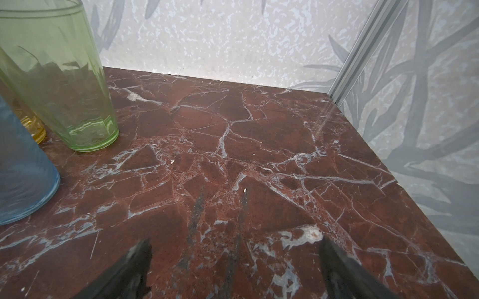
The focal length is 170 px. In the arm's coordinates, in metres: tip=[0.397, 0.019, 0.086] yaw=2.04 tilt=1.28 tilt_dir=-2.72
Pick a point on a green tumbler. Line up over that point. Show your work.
Green tumbler: pixel (50, 64)
Going straight down, the gripper lands at: (219, 280)
Error right in the picture ≈ -0.157 m
Error up in the picture ≈ 0.119 m
Picture right, in the arm's axes = (cos(yaw), sin(yaw)) = (cos(2.04), sin(2.04)) = (-0.452, 0.892)
Picture up, in the arm's axes = (-sin(yaw), cos(yaw)) = (-0.892, -0.452)
Move = error right * picture right + error up * picture up = -0.157 * (-0.452, 0.892) + 0.119 * (-0.892, -0.452) = (-0.035, -0.194) m
Target = tip + move = (0.397, 0.019) + (-0.035, -0.194) = (0.362, -0.175) m
Distance to move = sqrt((-0.035)^2 + (-0.194)^2) = 0.197 m
Lined up to begin with (within 0.02 m)? 0.197 >= 0.02, so no
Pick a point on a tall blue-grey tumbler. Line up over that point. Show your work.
Tall blue-grey tumbler: pixel (34, 169)
Going straight down, the gripper lands at: (219, 280)
Error right in the picture ≈ -0.173 m
Error up in the picture ≈ 0.068 m
Picture right, in the arm's axes = (cos(yaw), sin(yaw)) = (cos(2.04), sin(2.04)) = (-0.452, 0.892)
Picture up, in the arm's axes = (-sin(yaw), cos(yaw)) = (-0.892, -0.452)
Move = error right * picture right + error up * picture up = -0.173 * (-0.452, 0.892) + 0.068 * (-0.892, -0.452) = (0.018, -0.185) m
Target = tip + move = (0.397, 0.019) + (0.018, -0.185) = (0.415, -0.166) m
Distance to move = sqrt(0.018^2 + (-0.185)^2) = 0.186 m
Lined up to begin with (within 0.02 m)? 0.186 >= 0.02, so no
